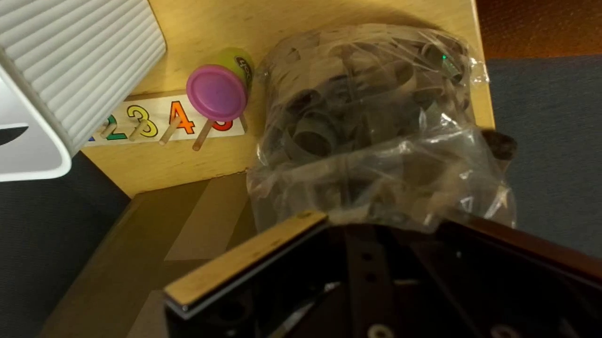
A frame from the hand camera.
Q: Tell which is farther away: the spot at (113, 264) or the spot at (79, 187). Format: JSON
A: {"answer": "spot at (79, 187)"}
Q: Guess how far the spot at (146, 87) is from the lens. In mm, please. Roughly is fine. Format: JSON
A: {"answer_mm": 360}
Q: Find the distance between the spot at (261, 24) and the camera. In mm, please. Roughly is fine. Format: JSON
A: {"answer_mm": 295}
